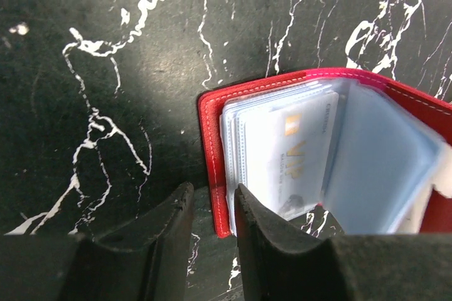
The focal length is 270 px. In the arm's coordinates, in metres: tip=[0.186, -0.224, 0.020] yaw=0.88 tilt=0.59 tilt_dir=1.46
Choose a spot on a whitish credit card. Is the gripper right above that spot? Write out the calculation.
Whitish credit card: pixel (289, 133)
Where the gripper would land: (210, 182)
Offset right in the image ≈ 0.038 m
Offset up in the image ≈ 0.030 m
Image right, in the arm's axes = (cos(yaw), sin(yaw)) = (cos(0.88), sin(0.88)) = (0.637, 0.771)
Image up, in the arm's axes = (-sin(yaw), cos(yaw)) = (-0.771, 0.637)
Move = offset right × image right + offset up × image up = 0.038 × (0.637, 0.771) + 0.030 × (-0.771, 0.637) = (0.001, 0.048) m
Goal = tip + move = (0.186, -0.224) + (0.001, 0.048) = (0.187, -0.176) m
Distance to move = √(0.001² + 0.048²) = 0.048 m
Lined up (within 0.02 m)? 0.048 ≥ 0.02, so no
